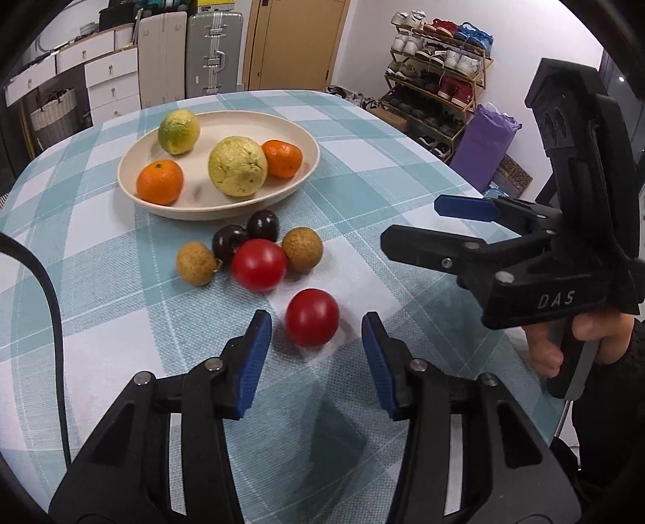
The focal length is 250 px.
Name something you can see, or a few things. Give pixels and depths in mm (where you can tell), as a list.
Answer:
- red tomato [313, 317]: 118 mm
- cream plate [306, 169]
- yellow guava [238, 165]: 168 mm
- green-yellow citrus [178, 126]: 204 mm
- black cable [53, 290]

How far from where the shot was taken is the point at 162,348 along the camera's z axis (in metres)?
0.12

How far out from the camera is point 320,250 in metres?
0.16

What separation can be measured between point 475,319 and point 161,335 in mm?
219

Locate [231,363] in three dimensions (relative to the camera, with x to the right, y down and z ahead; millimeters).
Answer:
(-30, 39, 77)

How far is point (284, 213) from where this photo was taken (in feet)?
0.66

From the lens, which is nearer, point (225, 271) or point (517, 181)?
point (225, 271)

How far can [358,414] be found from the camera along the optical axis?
0.11 m

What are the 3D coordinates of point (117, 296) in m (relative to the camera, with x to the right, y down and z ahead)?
(-0.135, 0.030, 0.127)

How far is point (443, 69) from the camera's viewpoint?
3.614ft

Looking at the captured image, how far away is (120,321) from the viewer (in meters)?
0.12

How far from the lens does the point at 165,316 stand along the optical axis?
129mm

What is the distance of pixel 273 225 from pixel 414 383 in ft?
0.43

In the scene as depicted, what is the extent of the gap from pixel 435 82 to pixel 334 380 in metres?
1.83

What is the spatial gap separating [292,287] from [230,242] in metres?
0.05

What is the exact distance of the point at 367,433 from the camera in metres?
0.11

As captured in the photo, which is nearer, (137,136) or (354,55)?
(137,136)

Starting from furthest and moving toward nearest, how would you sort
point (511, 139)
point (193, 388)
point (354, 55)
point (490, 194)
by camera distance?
point (354, 55) → point (511, 139) → point (490, 194) → point (193, 388)
